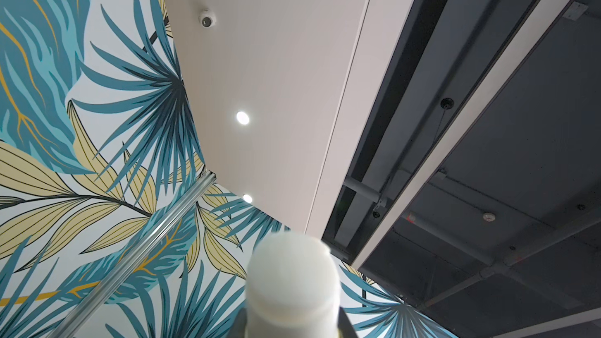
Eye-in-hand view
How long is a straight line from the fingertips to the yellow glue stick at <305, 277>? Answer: 4.1cm
